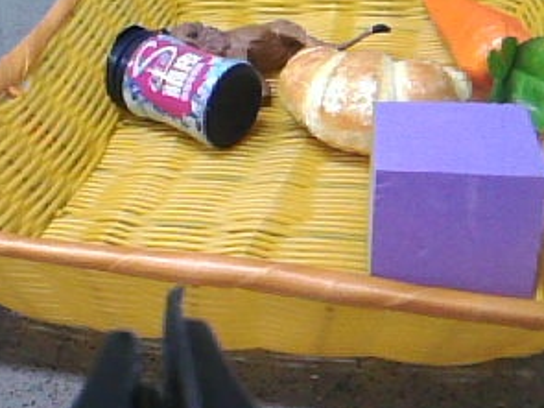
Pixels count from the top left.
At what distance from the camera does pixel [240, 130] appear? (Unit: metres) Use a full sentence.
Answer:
The distance from the camera to pixel [240, 130] is 0.485 m.
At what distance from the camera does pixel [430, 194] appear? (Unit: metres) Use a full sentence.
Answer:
The distance from the camera to pixel [430, 194] is 0.346 m.
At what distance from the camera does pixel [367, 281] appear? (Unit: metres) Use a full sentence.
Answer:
The distance from the camera to pixel [367, 281] is 0.299 m.
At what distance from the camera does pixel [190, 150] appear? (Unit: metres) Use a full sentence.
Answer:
The distance from the camera to pixel [190, 150] is 0.483 m.
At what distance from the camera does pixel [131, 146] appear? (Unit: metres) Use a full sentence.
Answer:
The distance from the camera to pixel [131, 146] is 0.487 m.
